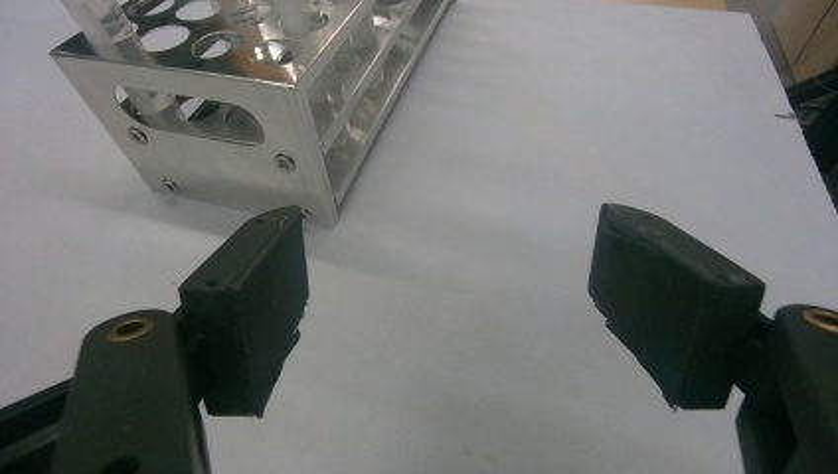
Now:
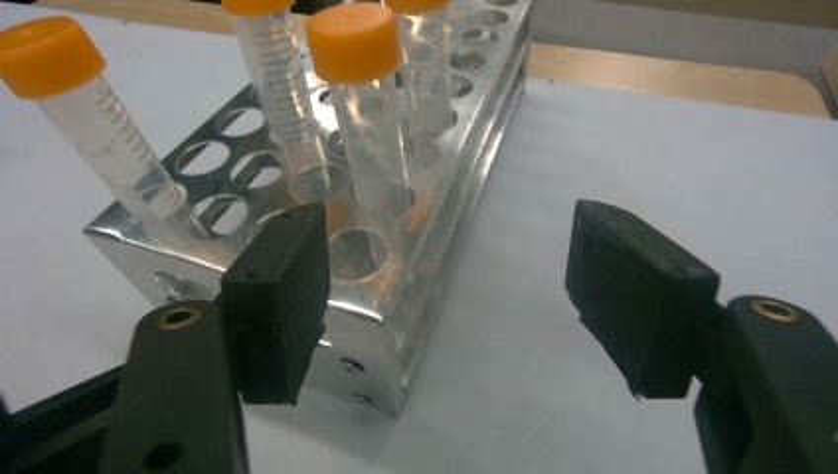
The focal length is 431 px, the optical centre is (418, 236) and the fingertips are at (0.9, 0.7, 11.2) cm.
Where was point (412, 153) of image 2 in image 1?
out of view
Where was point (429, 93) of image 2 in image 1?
out of view
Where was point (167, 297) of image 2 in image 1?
[128, 126]
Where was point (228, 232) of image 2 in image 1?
[173, 46]
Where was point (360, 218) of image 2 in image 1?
[281, 28]
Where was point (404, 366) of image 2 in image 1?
[335, 185]
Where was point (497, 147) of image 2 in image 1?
[426, 36]
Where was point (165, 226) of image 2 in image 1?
[119, 47]
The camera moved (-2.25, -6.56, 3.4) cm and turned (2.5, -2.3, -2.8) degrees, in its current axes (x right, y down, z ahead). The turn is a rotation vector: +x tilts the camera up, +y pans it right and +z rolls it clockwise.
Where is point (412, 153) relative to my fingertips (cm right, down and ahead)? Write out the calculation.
Match in image 1: out of view, so can't triangulate
Depth ~ 14.8 cm
Right of the camera = (x - centre x) * depth / focal length = (412 - 418) * 14.8 / 431 = -0.2 cm
Down from the camera = (y - centre y) * depth / focal length = (153 - 236) * 14.8 / 431 = -2.9 cm
From the fingertips = (right, down, depth) - fingertips = (-0.2, -2.9, 14.8) - (0.9, 0.7, 11.2) = (-1.1, -3.6, 3.6) cm
Between the fingers? no
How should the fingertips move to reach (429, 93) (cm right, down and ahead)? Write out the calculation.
Match in image 1: out of view, so can't triangulate
Depth ~ 14.6 cm
Right of the camera = (x - centre x) * depth / focal length = (429 - 418) * 14.6 / 431 = 0.4 cm
Down from the camera = (y - centre y) * depth / focal length = (93 - 236) * 14.6 / 431 = -4.8 cm
From the fingertips = (right, down, depth) - fingertips = (0.4, -4.8, 14.6) - (0.9, 0.7, 11.2) = (-0.5, -5.5, 3.4) cm
Between the fingers? no
